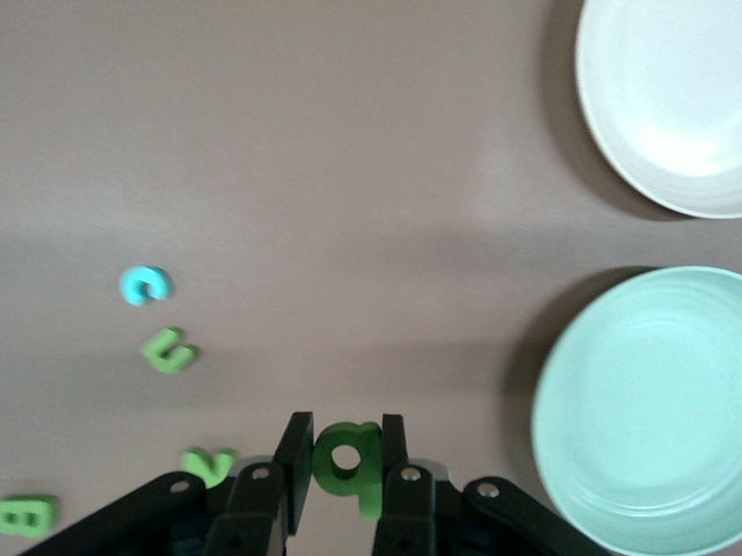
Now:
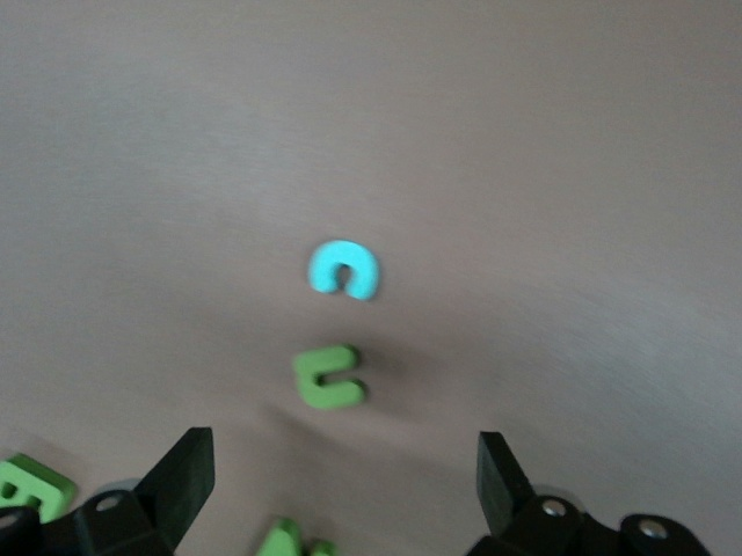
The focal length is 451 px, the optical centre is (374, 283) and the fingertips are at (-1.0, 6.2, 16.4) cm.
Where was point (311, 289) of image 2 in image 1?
[129, 304]
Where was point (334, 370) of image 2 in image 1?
[169, 346]
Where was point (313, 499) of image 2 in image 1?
[201, 425]
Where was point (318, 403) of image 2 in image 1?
[169, 368]
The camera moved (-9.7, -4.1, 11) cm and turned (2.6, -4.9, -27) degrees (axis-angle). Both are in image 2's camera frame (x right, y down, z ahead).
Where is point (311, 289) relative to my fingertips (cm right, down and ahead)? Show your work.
Match in image 1: (129, 304)
Lens distortion: small
Corrected for the turn = (129, 304) rotated by (-2.6, 4.9, 27) degrees = (188, 222)
Disparity in x = 188 - 311 = -123 px
Pixels from centre = 188 - 374 = -186 px
Depth = (focal length * move right - pixels from centre * move ahead) / disparity = (451 * (-9.7) - (-186) * 11) / (-123) = (-4374.7 - (-2046)) / (-123) = -2328.7 / (-123) = 18.9 cm
Right of the camera = (x - centre x) * depth / focal length = (311 - 374) * 18.9 / 451 = -2.6 cm
Down from the camera = (y - centre y) * depth / focal length = (289 - 283) * 18.9 / 451 = 0.3 cm
Offset = (right, down, depth) - fingertips = (-2.6, 0.3, 18.9) - (-1.0, 6.2, 16.4) = (-1.6, -5.9, 2.5) cm
Would closing now pinch that exact spot? no
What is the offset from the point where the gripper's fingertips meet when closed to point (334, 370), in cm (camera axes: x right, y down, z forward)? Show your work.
Match in image 1: (169, 346)
Lens distortion: small
Corrected for the turn = (169, 346) rotated by (-2.6, 4.9, 27) degrees = (202, 275)
Disparity in x = 202 - 334 = -132 px
Pixels from centre = 202 - 374 = -172 px
Depth = (focal length * move right - pixels from centre * move ahead) / disparity = (451 * (-9.7) - (-172) * 11) / (-132) = (-4374.7 - (-1892)) / (-132) = -2482.7 / (-132) = 18.8 cm
Right of the camera = (x - centre x) * depth / focal length = (334 - 374) * 18.8 / 451 = -1.7 cm
Down from the camera = (y - centre y) * depth / focal length = (370 - 283) * 18.8 / 451 = 3.6 cm
Offset = (right, down, depth) - fingertips = (-1.7, 3.6, 18.8) - (-1.0, 6.2, 16.4) = (-0.7, -2.6, 2.4) cm
Would closing now pinch that exact spot? no
